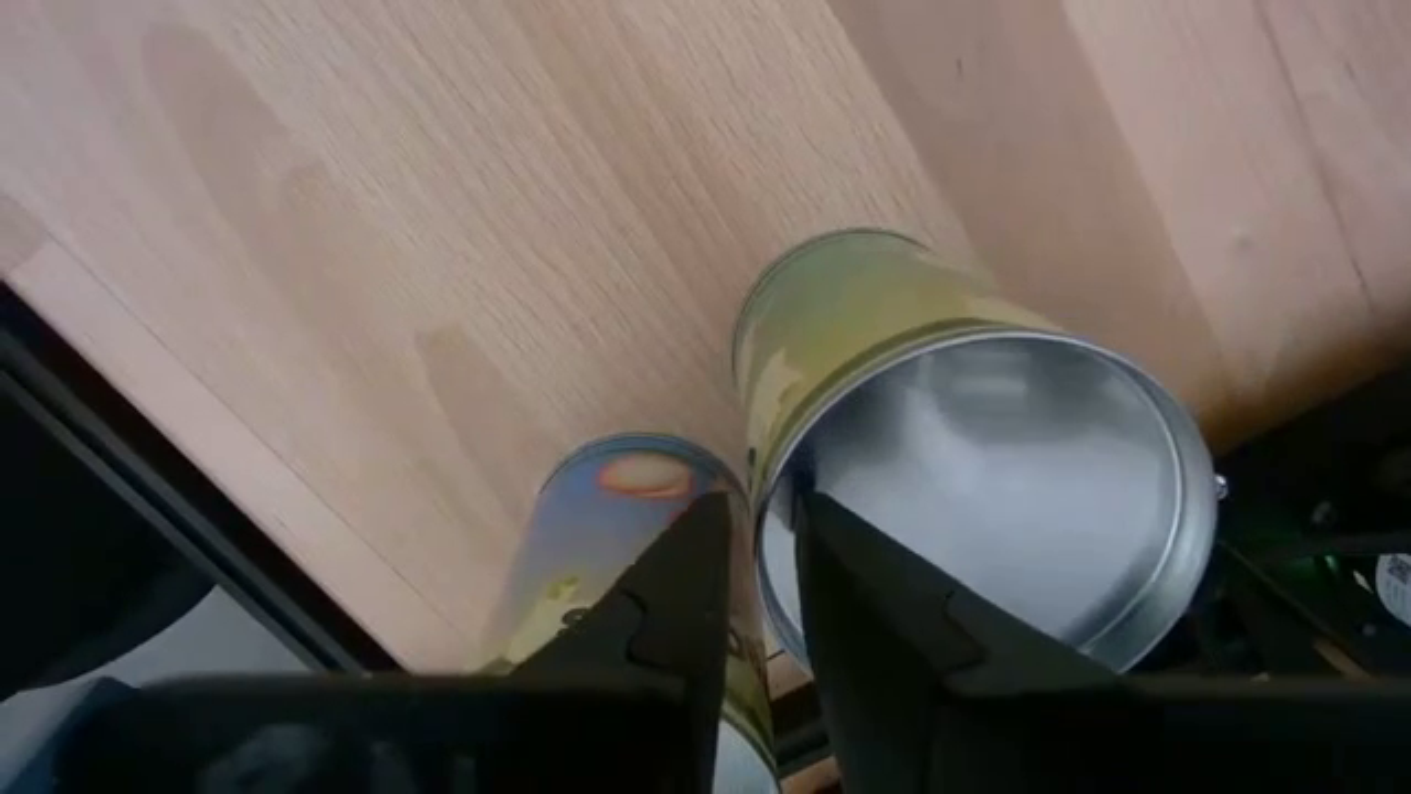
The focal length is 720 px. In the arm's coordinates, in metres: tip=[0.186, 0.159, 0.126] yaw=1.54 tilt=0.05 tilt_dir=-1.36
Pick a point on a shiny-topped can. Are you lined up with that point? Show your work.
Shiny-topped can: at (620, 488)
Spot straight below the gripper: (760, 345)
Gap right in the picture ≈ -0.034 m
Gap up in the picture ≈ -0.028 m
Picture right, in the arm's axes = (cos(yaw), sin(yaw)) = (cos(1.54), sin(1.54)) = (0.031, 1.000)
Picture up, in the arm's axes = (-sin(yaw), cos(yaw)) = (-1.000, 0.031)
Move = gap right × picture right + gap up × picture up = -0.034 × (0.031, 1.000) + (-0.028) × (-1.000, 0.031) = (0.027, -0.035) m
New position = tip + move = (0.186, 0.159) + (0.027, -0.035) = (0.213, 0.124) m
Length of the move = √(0.027² + (-0.035)²) = 0.044 m
Lined up (within 0.02 m)? 0.044 ≥ 0.02, so no
